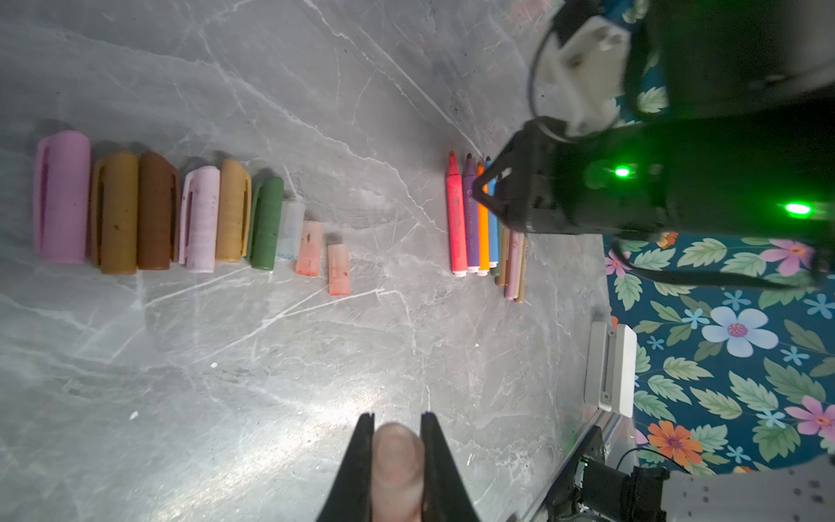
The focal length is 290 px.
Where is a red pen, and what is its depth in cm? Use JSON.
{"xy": [453, 180], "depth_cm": 30.3}
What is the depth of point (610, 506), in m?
0.41
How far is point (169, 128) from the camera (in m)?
0.17
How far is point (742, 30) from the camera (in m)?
0.10
